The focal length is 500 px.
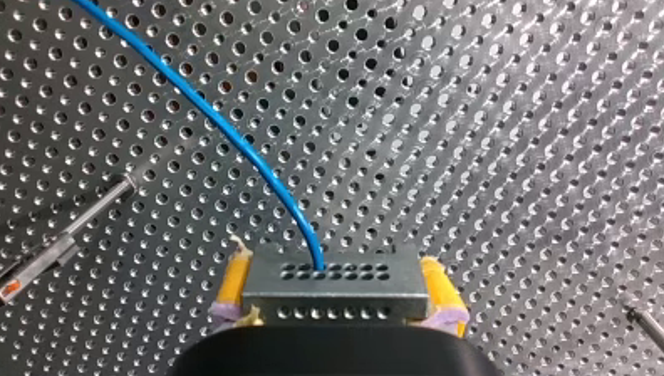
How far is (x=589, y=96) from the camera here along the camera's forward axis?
0.340 m

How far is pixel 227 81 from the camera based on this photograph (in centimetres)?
34.7

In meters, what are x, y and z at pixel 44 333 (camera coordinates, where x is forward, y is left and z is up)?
(0.417, 0.238, -0.120)

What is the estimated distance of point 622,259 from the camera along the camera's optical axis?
0.376m

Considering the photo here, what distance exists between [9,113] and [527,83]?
35.6 cm

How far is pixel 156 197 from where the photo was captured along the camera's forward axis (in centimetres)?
37.2

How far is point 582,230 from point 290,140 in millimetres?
223

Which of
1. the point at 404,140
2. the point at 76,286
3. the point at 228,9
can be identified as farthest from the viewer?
the point at 76,286

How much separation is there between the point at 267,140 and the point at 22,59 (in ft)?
0.565

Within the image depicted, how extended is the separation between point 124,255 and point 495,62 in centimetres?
30.4

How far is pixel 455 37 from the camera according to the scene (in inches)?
12.93

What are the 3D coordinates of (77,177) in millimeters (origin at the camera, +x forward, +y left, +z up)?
(369, 185, 8)

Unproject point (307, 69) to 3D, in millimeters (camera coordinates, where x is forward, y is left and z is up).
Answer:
(338, 16, 79)

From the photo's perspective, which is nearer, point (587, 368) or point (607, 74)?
point (607, 74)

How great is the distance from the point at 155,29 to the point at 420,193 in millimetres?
213

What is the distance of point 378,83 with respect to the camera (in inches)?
13.37

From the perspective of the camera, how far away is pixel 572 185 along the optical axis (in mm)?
359

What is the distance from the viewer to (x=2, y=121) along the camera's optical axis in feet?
1.171

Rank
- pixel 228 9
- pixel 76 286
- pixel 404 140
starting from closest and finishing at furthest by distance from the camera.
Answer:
pixel 228 9 < pixel 404 140 < pixel 76 286

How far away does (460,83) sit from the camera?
33.8 cm

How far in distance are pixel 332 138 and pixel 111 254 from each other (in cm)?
19.4

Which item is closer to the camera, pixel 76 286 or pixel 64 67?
pixel 64 67

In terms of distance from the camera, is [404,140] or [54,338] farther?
[54,338]
